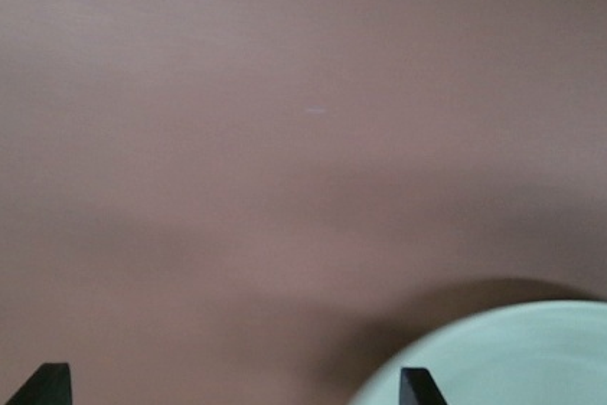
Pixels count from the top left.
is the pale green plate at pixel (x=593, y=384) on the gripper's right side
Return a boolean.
True

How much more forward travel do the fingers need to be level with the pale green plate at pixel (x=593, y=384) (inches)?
Around 4.0 inches forward.

